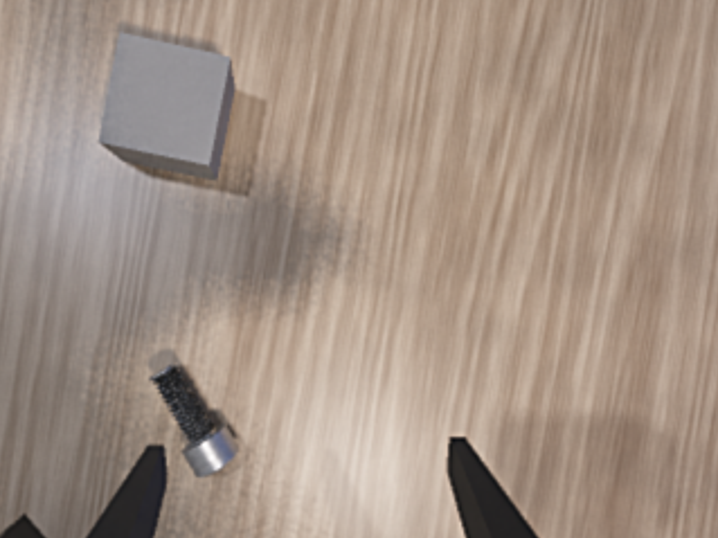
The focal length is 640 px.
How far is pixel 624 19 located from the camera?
10.49 inches

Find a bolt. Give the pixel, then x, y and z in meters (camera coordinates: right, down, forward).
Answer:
[199, 426], at (-0.058, 0.057, 0.227)

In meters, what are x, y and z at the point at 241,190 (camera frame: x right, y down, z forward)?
(-0.045, -0.030, 0.243)

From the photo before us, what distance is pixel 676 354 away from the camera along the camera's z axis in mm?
269

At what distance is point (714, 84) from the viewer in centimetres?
27.2

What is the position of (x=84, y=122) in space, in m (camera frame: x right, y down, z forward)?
(-0.103, -0.055, 0.234)

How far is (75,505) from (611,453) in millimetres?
211

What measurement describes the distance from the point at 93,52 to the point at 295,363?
0.14 meters

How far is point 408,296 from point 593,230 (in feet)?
0.26

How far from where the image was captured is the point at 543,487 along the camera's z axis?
26.0 cm

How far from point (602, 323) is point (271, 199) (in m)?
0.14

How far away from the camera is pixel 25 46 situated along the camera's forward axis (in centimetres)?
23.1

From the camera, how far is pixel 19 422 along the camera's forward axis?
0.23 m

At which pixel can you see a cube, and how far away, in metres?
(167, 106), 0.204 metres

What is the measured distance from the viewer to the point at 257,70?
24.4 cm

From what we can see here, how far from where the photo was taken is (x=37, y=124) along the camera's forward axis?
23.2 cm
